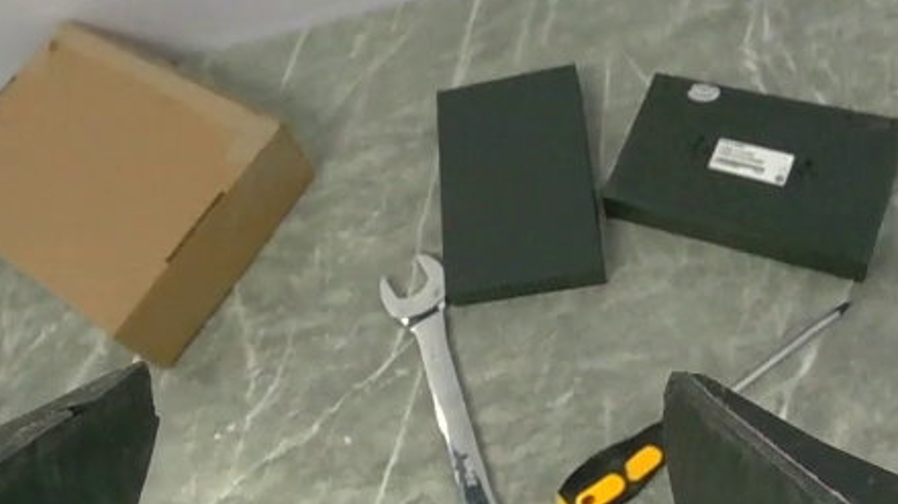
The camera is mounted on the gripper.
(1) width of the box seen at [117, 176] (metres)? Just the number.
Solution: 0.177
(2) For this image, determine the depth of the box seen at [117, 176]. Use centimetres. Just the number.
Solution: 63.1
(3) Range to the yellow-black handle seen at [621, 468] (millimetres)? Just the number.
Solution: 477
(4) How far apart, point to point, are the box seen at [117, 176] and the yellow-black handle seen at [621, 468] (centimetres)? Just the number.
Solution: 40.2
